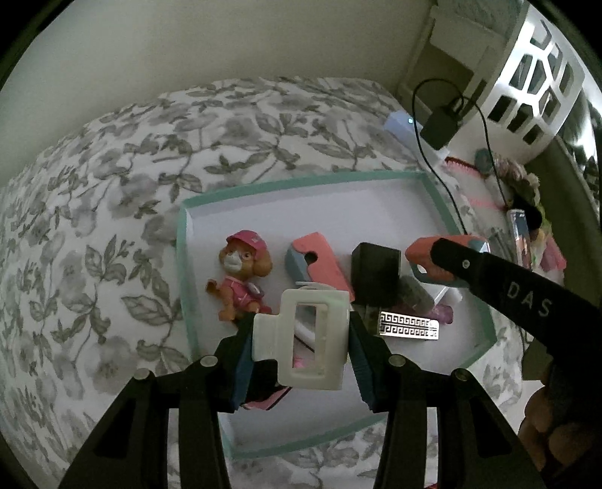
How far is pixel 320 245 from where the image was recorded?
205mm

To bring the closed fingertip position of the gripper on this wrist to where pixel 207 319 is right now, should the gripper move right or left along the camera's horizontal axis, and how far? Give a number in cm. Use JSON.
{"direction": "left", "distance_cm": 8.1}

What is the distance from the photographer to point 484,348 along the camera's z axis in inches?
7.67

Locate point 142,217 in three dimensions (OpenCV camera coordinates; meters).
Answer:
(-0.182, -0.047, 0.219)

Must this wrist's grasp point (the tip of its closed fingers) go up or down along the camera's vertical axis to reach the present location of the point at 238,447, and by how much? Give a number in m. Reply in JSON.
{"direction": "down", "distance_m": 0.127}

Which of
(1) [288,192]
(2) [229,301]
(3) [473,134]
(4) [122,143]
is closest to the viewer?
(2) [229,301]

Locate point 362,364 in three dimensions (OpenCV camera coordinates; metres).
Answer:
(0.025, 0.042, 0.083)

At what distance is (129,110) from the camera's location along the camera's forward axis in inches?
11.69

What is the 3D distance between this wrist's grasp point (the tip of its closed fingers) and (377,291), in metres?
0.088

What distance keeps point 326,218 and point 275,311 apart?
0.109 m

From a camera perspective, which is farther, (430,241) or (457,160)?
(457,160)

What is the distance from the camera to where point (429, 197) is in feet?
0.859

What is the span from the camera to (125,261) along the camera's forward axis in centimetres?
19.7

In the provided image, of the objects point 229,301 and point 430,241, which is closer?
point 430,241

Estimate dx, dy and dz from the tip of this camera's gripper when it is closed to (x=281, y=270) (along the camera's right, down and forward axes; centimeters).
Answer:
(-1.7, -2.4, 8.2)

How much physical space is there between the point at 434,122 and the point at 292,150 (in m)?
0.223

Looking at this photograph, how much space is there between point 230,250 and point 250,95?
12.38 inches

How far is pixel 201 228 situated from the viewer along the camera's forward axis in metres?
0.219

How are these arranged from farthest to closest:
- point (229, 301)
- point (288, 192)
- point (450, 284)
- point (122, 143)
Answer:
point (122, 143), point (288, 192), point (229, 301), point (450, 284)

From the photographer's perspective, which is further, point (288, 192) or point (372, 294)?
point (288, 192)

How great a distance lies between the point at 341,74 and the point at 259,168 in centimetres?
39.8

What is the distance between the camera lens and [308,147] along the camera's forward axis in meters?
0.286

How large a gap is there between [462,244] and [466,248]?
0.047 ft

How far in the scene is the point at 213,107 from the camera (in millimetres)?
305

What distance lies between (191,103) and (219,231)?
0.934 feet

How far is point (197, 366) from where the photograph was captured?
73 mm

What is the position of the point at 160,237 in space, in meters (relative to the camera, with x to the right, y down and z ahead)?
(-0.148, -0.022, 0.213)
